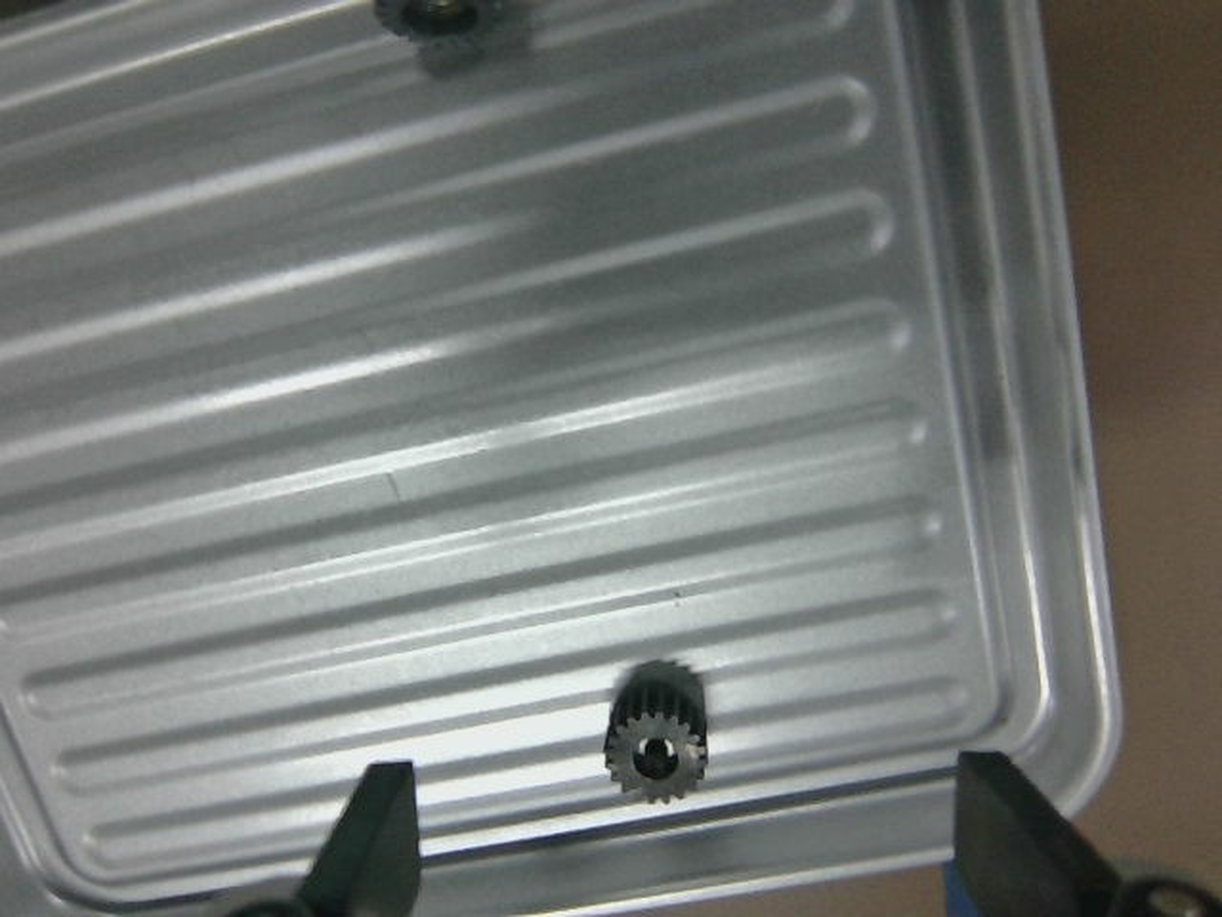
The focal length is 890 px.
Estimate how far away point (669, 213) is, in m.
0.17
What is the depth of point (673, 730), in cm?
18.1
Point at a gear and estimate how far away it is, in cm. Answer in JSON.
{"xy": [655, 746], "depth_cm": 18.6}
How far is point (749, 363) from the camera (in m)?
0.17
